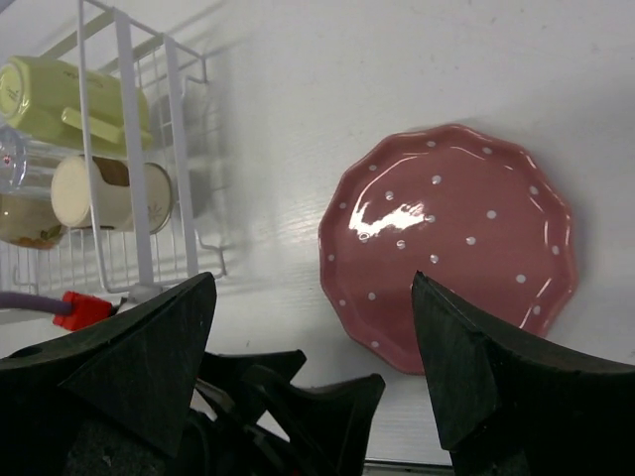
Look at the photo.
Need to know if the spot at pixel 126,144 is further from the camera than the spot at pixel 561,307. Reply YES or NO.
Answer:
YES.
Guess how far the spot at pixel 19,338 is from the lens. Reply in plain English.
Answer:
The camera's distance to the spot at pixel 19,338 comes out to 63.6 centimetres.
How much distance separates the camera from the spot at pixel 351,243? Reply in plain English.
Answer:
Along the camera's viewing axis, the spot at pixel 351,243 is 34.7 centimetres out.
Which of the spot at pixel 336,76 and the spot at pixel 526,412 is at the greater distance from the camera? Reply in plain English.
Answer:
Of the spot at pixel 336,76 and the spot at pixel 526,412, the more remote from the camera is the spot at pixel 336,76.
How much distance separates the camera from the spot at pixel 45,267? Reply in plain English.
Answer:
The spot at pixel 45,267 lies at roughly 59.7 centimetres from the camera.
